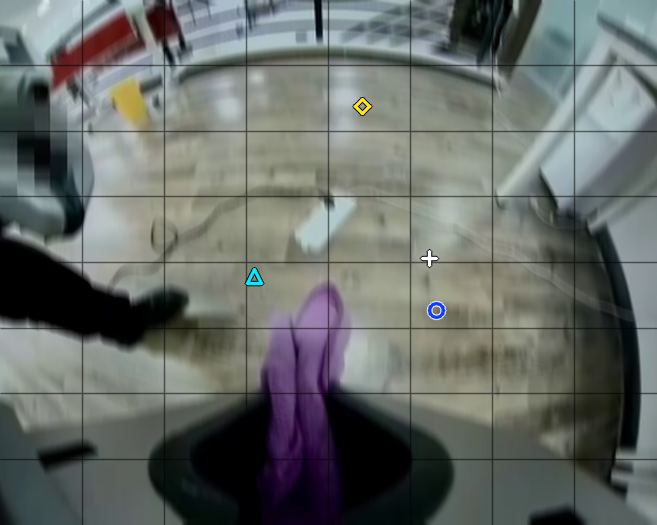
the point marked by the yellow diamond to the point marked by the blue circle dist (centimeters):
106.4
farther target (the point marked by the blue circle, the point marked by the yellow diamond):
point marked by the yellow diamond
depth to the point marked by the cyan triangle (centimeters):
60.1
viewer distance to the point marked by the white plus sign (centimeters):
64.0
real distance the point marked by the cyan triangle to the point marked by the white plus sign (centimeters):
52.3
